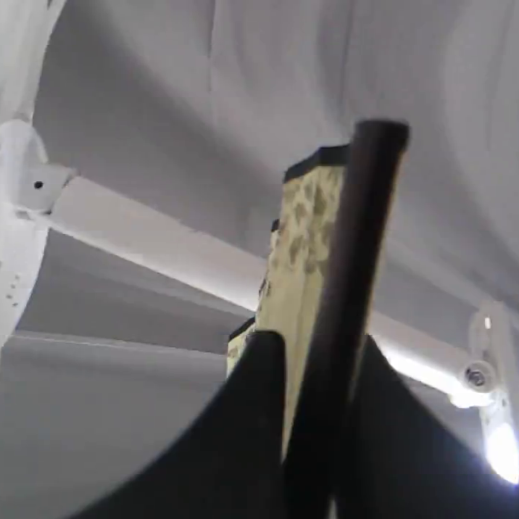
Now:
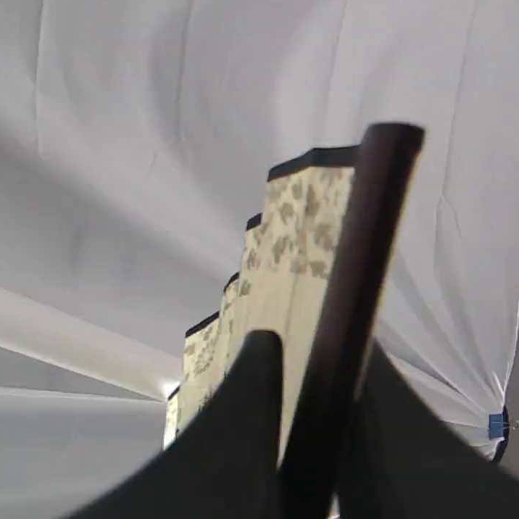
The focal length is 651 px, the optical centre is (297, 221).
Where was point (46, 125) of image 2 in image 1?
[219, 100]
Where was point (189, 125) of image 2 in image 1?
[354, 97]
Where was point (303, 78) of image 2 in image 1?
[472, 45]
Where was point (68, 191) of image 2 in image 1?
[239, 164]
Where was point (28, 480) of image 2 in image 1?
hidden
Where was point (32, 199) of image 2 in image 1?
[207, 172]
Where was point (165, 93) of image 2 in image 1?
[331, 65]
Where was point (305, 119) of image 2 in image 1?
[473, 89]
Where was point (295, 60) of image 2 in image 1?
[464, 26]
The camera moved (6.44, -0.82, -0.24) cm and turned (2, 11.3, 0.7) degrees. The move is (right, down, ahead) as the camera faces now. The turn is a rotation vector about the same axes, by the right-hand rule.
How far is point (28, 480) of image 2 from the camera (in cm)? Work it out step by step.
Match in image 1: hidden, so can't triangulate
Depth by eye ~ 119.3 cm
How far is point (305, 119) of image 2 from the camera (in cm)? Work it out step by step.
Match in image 1: (473, 89)
Lens distortion: small
Corrected for the turn = (473, 89) rotated by (-2, -11.3, -0.7) degrees = (338, 115)
Parallax in x = 338 - 305 = 33 px
Pixels from centre = 338 - 297 = 41 px
Depth = (focal length * move right - pixels from centre * move ahead) / parallax = (651 * 6.44 - 41 * (-0.24)) / 33 = (4192.44 - (-9.84)) / 33 = 4202.28 / 33 = 127.3 cm
